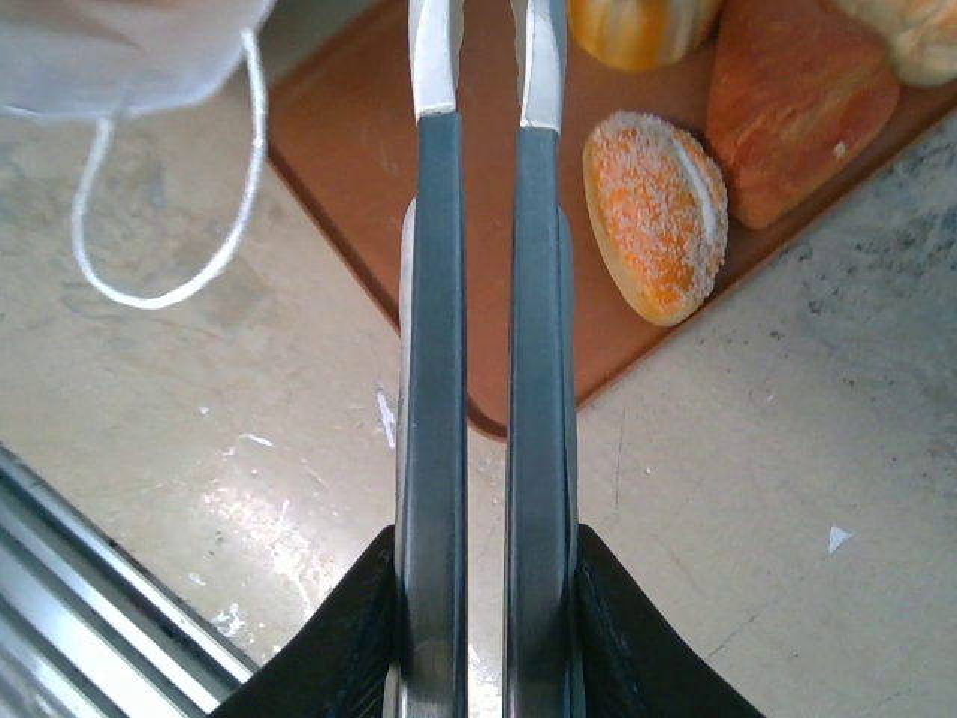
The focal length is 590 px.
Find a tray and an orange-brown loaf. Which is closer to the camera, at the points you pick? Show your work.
Tray: pixel (344, 123), depth ≈ 35.7 cm
Orange-brown loaf: pixel (805, 89), depth ≈ 28.3 cm
Comparison: 28.3 < 35.7
Closer: orange-brown loaf
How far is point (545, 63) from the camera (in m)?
0.100
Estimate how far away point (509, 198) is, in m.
0.337
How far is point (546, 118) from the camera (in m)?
0.098
